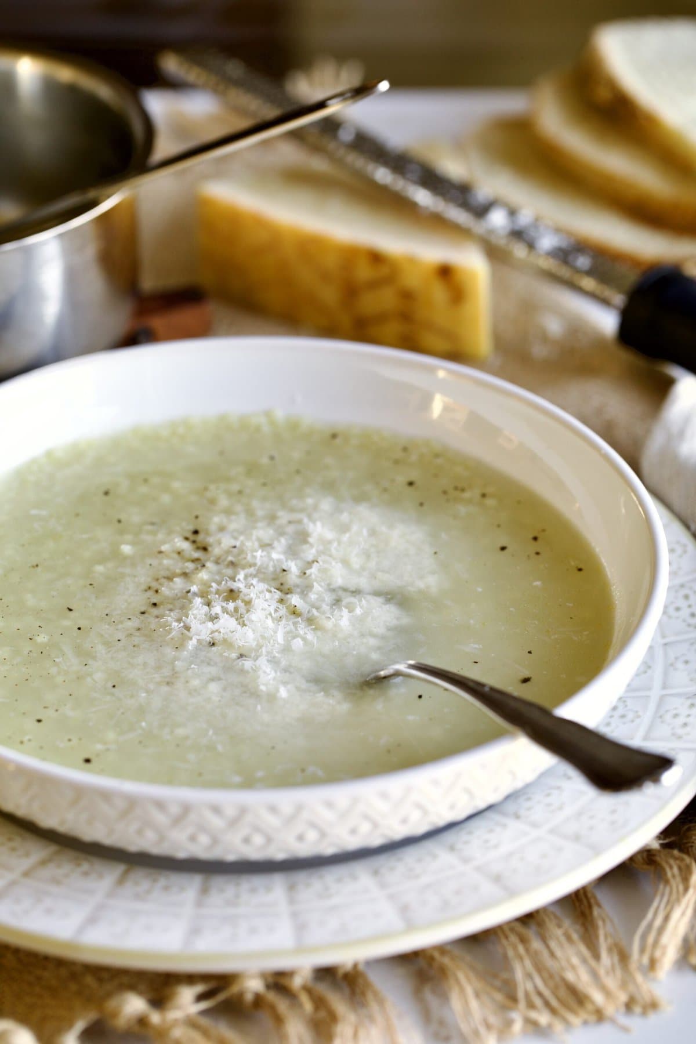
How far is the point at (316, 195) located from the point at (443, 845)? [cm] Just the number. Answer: 44.5
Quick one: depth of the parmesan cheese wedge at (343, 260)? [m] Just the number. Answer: 0.848
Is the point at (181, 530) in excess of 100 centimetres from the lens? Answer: No.
